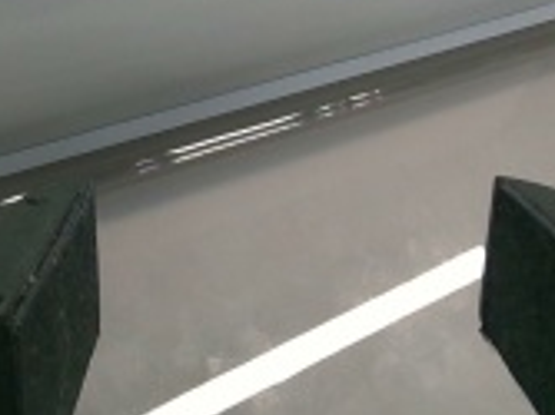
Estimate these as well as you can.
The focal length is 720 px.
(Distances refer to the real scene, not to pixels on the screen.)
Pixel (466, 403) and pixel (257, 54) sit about 9.1 centimetres from each other.
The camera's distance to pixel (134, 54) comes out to 15.1 centimetres.
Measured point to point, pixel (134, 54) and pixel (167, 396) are 7.1 centimetres apart.
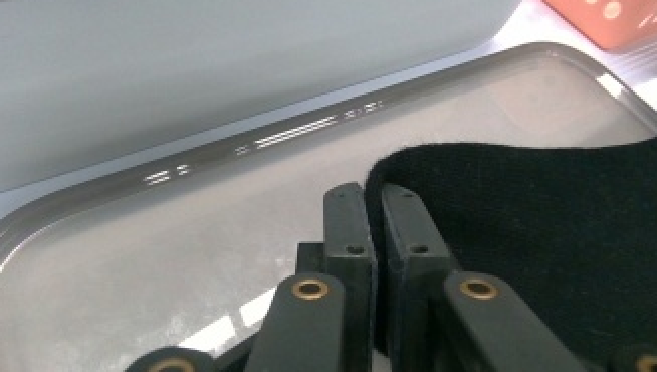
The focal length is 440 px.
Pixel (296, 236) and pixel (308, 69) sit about 6.8 centimetres from each other.
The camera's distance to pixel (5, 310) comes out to 12.9 centimetres.
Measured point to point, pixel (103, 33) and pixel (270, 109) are 8.0 centimetres apart.
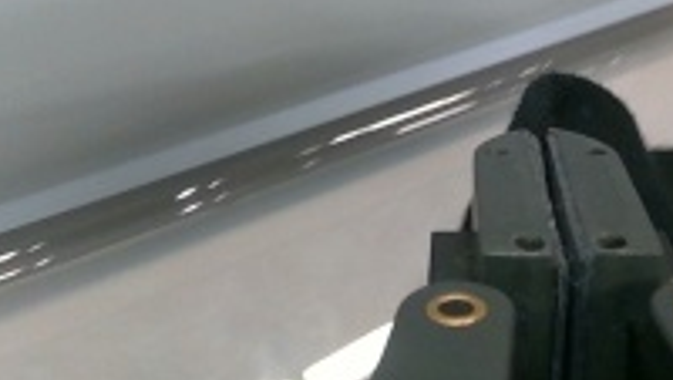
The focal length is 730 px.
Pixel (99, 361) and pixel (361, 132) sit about 7.5 centimetres from each other.
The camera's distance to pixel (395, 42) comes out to 17.5 centimetres.
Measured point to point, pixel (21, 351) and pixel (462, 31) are 12.1 centimetres apart.
